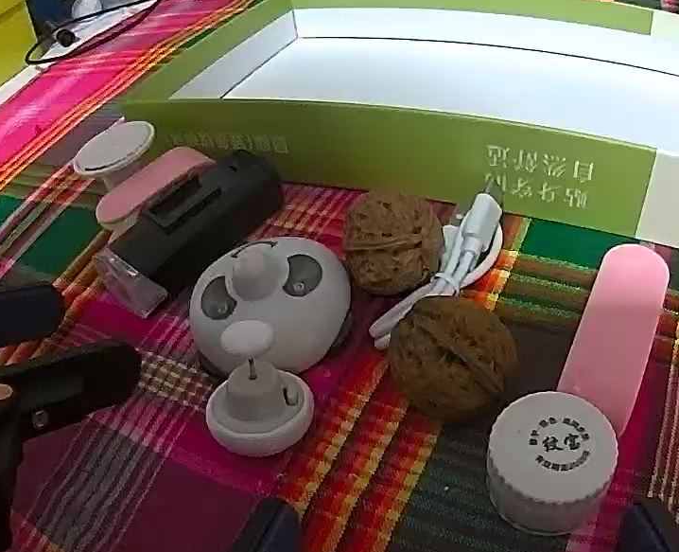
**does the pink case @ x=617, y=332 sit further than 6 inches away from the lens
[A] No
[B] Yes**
A

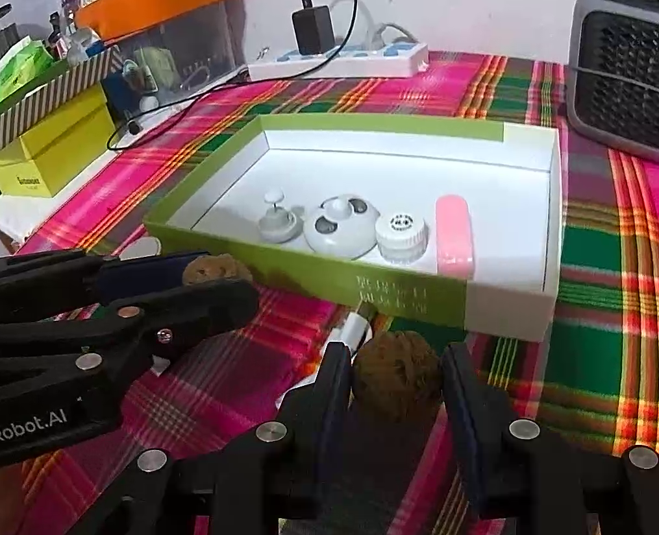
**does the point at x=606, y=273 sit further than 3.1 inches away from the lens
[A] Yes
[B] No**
A

